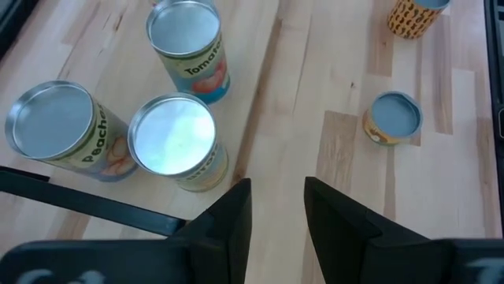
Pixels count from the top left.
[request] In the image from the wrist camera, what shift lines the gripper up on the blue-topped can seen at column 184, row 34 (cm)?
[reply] 7 cm left; 7 cm up
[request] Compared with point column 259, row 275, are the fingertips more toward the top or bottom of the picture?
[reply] top
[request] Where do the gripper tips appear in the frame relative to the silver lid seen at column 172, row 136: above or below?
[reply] below
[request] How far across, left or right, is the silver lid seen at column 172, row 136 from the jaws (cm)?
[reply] 7 cm left
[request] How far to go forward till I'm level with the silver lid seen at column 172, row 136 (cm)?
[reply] ~9 cm
